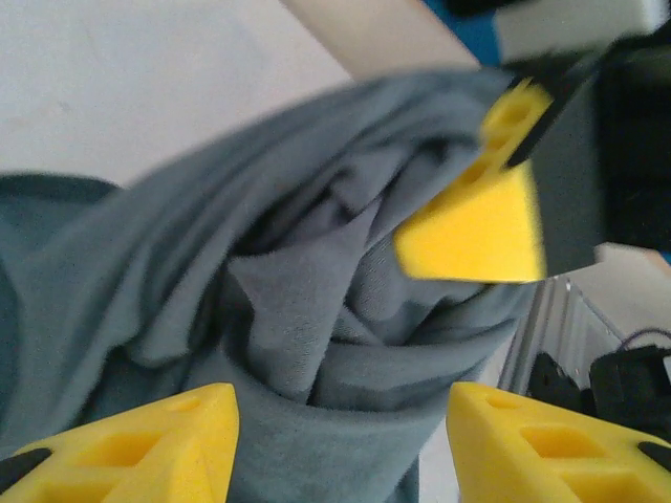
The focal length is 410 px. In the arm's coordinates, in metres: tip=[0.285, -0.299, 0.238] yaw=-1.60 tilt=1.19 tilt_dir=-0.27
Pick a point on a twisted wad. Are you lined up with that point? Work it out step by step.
Twisted wad: pixel (315, 313)
Going straight down, the gripper lands at: (267, 446)
Error right in the image ≈ -0.004 m
Error up in the image ≈ 0.027 m
Image right, in the arm's axes = (cos(yaw), sin(yaw)) = (cos(-1.60), sin(-1.60)) = (-0.029, -1.000)
Image up, in the arm's axes = (-sin(yaw), cos(yaw)) = (1.000, -0.029)
Move = error right * image right + error up * image up = -0.004 * (-0.029, -1.000) + 0.027 * (1.000, -0.029) = (0.027, 0.003) m
New position = tip + move = (0.285, -0.299) + (0.027, 0.003) = (0.312, -0.296) m
Length of the move = sqrt(0.027^2 + 0.003^2) = 0.027 m
Lined up (within 0.02 m)? 0.027 >= 0.02, so no
